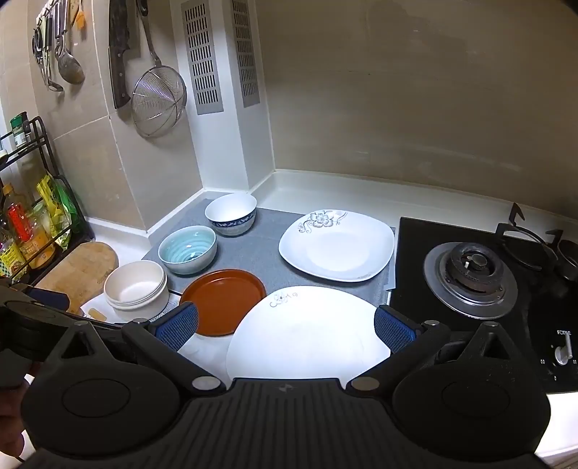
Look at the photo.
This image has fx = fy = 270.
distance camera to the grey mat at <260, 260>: 0.518 m
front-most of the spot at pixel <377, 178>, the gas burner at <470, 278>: The gas burner at <470, 278>
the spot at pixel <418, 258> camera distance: 0.470 m
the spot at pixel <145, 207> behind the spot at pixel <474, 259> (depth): 0.146 m
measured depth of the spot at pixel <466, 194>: 0.559 m
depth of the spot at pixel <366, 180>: 0.658 m
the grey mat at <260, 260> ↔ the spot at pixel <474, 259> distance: 0.397 m
